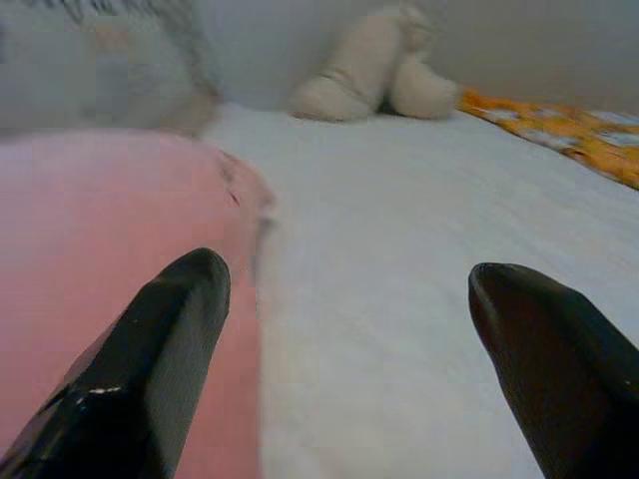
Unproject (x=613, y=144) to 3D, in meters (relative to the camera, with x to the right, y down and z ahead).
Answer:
(0.623, -0.193, 0.860)

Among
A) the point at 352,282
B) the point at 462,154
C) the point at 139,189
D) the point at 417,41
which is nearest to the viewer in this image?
the point at 139,189

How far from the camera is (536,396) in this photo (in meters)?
0.076

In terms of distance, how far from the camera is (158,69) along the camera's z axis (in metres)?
0.854

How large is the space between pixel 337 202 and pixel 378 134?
1.279 feet

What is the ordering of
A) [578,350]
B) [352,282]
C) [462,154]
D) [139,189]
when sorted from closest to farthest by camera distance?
[578,350]
[139,189]
[352,282]
[462,154]

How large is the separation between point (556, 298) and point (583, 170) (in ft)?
2.692

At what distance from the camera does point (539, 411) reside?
7.6 centimetres

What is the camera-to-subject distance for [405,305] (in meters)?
0.376

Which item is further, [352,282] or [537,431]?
[352,282]

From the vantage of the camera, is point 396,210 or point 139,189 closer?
point 139,189

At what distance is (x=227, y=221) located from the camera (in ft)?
1.053

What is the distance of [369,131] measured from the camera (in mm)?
928

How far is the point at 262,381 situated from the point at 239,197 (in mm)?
159

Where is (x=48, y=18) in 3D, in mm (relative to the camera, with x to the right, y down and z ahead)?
(-349, -277, 517)

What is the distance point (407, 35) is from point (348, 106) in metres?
0.238

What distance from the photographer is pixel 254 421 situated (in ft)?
0.827

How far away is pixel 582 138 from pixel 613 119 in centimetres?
30.3

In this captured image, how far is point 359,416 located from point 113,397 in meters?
0.240

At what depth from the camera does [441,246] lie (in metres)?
0.479

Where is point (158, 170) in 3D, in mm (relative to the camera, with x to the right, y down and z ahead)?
(-131, -52, 326)

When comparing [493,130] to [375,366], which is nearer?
[375,366]

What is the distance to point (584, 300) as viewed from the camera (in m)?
0.076
